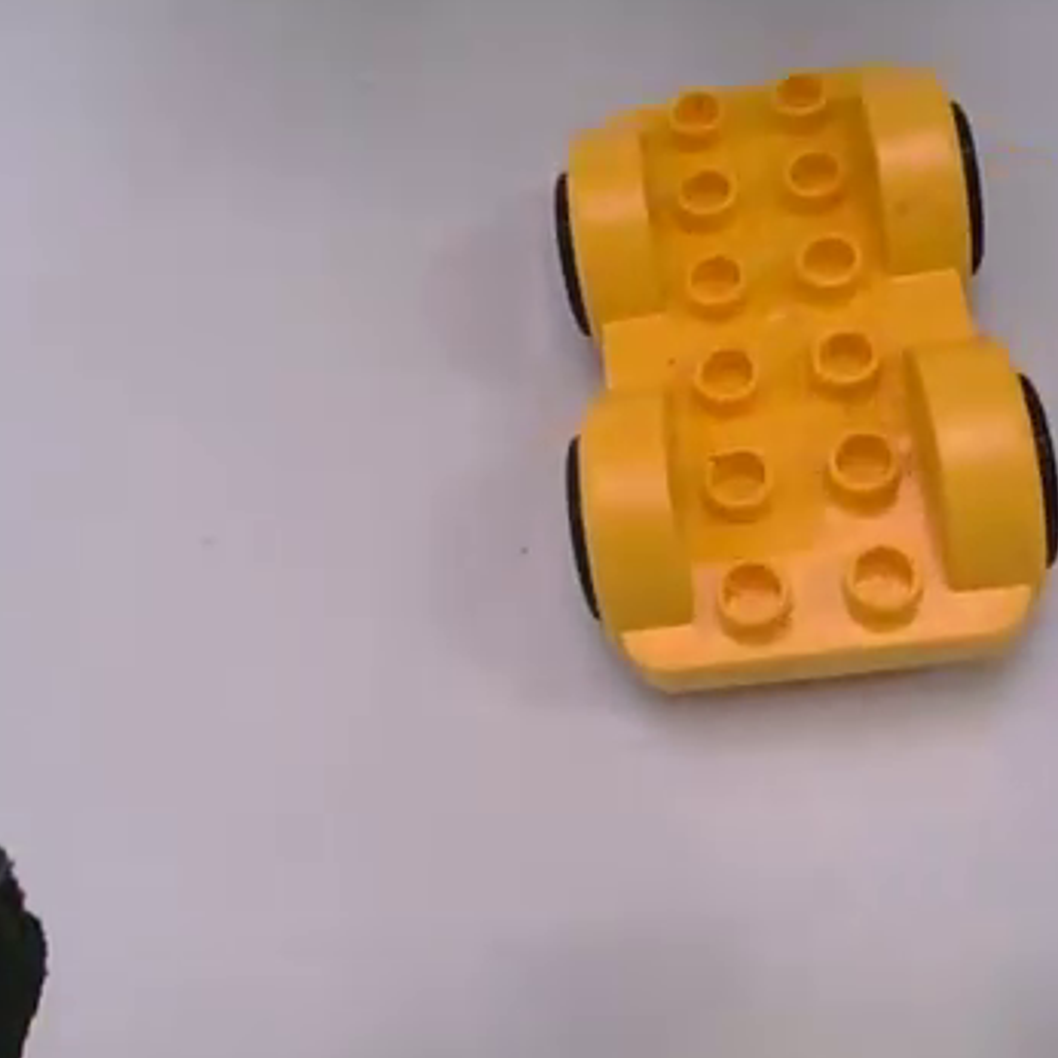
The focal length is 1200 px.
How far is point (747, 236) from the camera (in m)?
0.170
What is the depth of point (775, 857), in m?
0.157
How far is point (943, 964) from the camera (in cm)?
14.8
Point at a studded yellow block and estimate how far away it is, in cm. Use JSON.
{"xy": [817, 478], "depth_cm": 15.1}
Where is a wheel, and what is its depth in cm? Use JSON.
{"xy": [564, 233], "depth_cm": 18.1}
